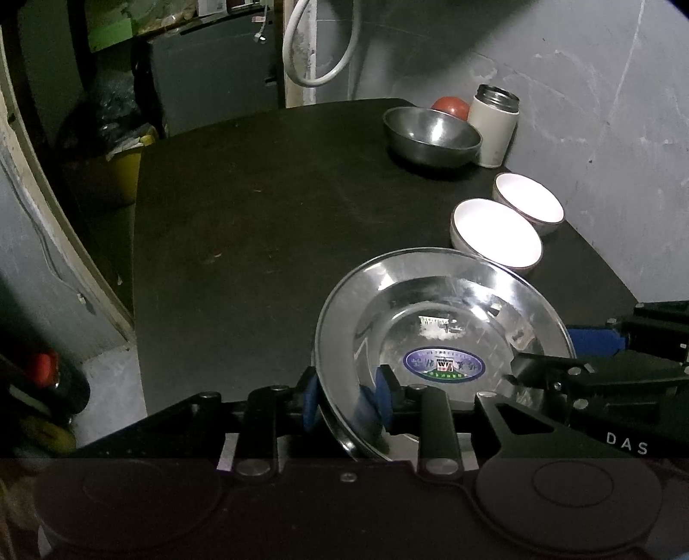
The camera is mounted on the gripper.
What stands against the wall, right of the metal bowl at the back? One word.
Flask
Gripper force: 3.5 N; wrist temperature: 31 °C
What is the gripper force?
3.5 N
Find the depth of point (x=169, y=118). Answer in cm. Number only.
83.5
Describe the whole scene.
A dark table stands against a grey wall, with shiny metal dishware, two bowls with white insides, a pale flask and a round red object on it. Black gripper parts reach in from the bottom and right, by the metal dishware at the front. A cluttered area is visible through an opening on the left.
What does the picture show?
Black grippers beside shiny metal dishware on a dark table, with bowls and a flask further back.
